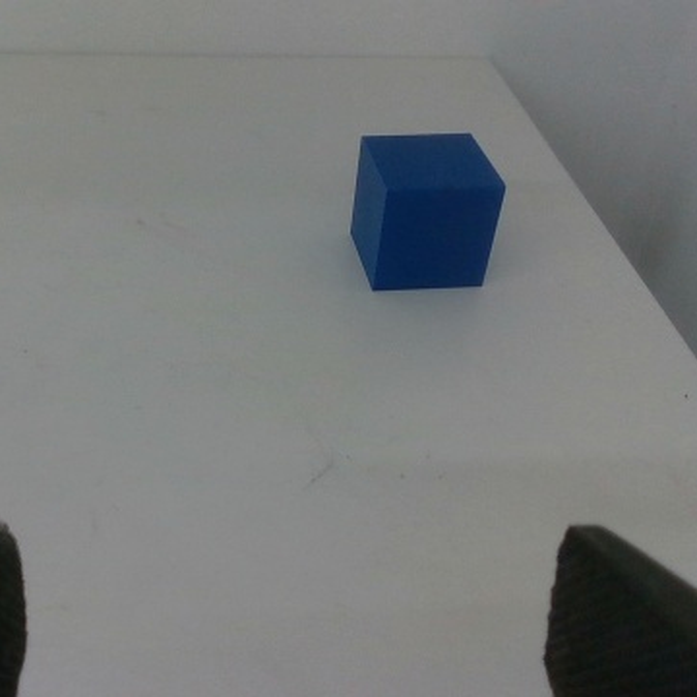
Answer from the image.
the blue cube separation from fingertips (centimeters)	26.6
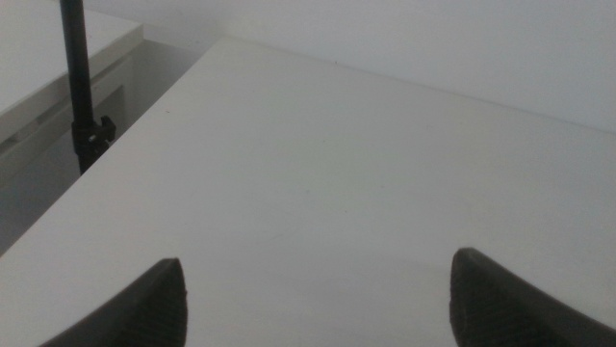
the black stand pole near (79, 87) separation from fingertips (centimeters)	34.3
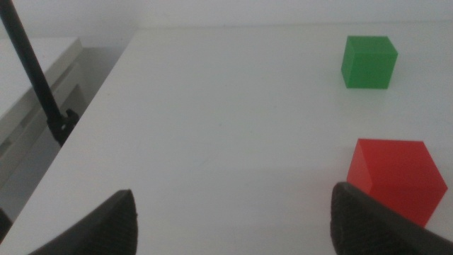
the green cube near (368, 61) separation from fingertips (centimeters)	33.5
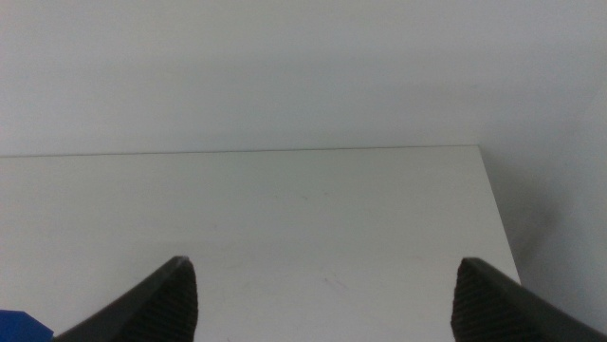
the blue cube near (20, 327) separation from fingertips (centimeters)	38.8
